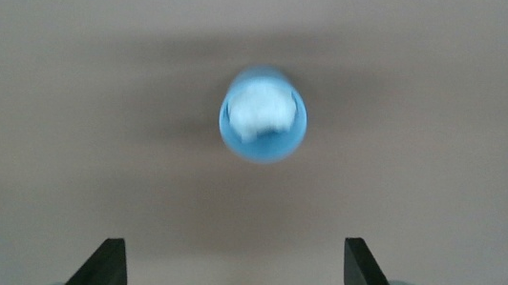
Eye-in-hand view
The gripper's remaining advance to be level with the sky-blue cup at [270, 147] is 0.21 metres.
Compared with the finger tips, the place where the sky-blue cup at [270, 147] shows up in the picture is higher.
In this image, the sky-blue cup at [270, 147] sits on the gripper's right.
